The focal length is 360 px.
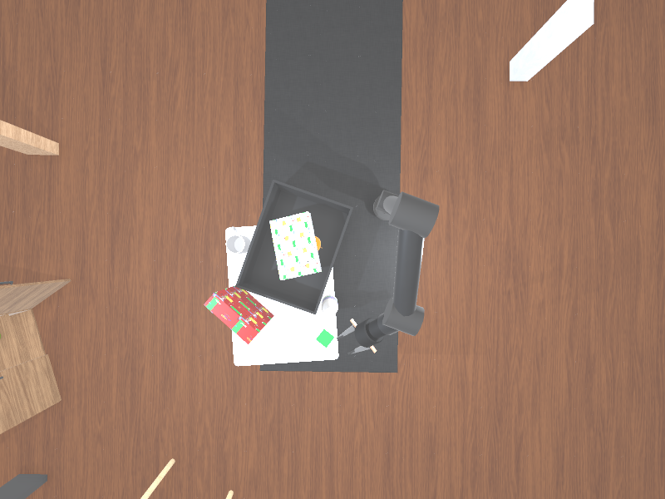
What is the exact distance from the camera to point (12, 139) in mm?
1768

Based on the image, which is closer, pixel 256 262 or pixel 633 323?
pixel 256 262

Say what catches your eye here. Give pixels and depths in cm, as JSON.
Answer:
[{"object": "book", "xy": [295, 246], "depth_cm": 128.6}, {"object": "mug", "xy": [237, 243], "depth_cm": 142.8}, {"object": "bottle", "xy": [329, 305], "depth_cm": 123.6}, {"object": "tile", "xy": [325, 338], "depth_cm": 142.8}]

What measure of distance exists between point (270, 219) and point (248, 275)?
0.777ft

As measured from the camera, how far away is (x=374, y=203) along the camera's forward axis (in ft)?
4.605

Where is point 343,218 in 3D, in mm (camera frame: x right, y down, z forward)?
(45, -124, 1431)

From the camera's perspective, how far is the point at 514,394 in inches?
81.19

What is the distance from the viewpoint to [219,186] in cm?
206.4

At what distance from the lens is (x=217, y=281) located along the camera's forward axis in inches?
81.14

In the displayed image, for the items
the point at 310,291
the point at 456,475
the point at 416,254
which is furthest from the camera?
the point at 456,475

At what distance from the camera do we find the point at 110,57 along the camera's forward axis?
206.7cm

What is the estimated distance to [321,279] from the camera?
142.9 centimetres

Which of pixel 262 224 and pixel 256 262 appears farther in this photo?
pixel 256 262

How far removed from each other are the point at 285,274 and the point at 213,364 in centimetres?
109.2

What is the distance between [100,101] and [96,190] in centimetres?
51.2

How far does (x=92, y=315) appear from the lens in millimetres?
2057

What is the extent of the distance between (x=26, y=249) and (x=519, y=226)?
2837 mm

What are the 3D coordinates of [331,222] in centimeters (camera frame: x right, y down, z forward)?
(-0.5, -10.8, 143.0)
